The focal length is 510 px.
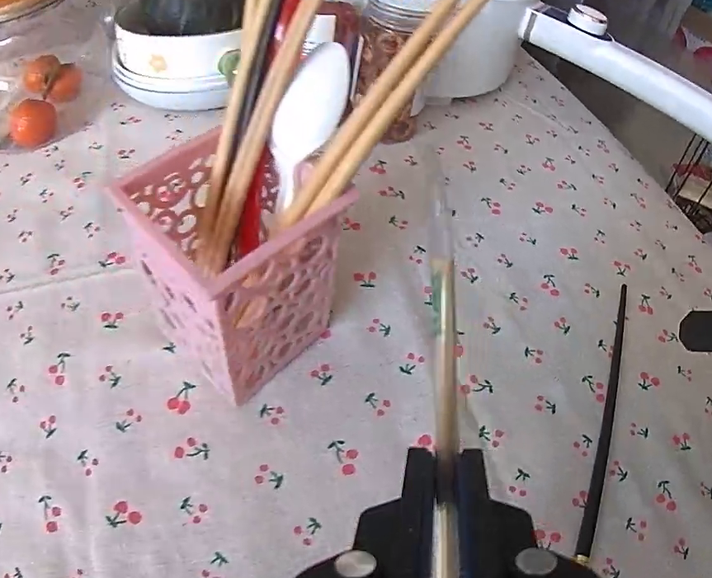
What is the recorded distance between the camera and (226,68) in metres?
0.327

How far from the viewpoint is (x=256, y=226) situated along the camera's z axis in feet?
0.728

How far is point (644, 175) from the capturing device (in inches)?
16.45

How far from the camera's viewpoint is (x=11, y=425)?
0.214 m

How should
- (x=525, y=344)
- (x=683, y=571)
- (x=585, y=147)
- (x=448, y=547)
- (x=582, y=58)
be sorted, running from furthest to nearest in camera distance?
(x=585, y=147) → (x=582, y=58) → (x=525, y=344) → (x=683, y=571) → (x=448, y=547)

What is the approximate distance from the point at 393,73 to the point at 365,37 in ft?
0.592

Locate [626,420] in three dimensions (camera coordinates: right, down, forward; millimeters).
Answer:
(152, 73, 251)

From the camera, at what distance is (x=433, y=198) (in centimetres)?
35.1

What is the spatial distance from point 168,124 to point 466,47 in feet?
0.803

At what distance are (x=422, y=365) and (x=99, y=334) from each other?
7.02 inches

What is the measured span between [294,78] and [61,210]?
21.2 cm

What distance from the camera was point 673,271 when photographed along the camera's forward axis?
0.335 meters

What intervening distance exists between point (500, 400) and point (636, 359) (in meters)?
0.102

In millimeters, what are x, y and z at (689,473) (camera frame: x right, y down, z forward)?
(186, 103, 228)

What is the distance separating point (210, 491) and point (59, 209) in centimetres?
22.4

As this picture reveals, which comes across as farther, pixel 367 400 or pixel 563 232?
pixel 563 232

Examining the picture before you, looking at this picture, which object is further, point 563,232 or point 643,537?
point 563,232

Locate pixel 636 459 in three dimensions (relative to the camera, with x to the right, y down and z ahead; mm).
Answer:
(151, 92, 234)

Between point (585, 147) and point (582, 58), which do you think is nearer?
point (582, 58)

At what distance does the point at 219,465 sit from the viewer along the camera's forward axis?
22.0 cm

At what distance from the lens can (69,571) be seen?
176 mm

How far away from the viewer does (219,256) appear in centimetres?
22.2

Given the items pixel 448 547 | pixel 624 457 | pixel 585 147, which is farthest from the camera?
pixel 585 147
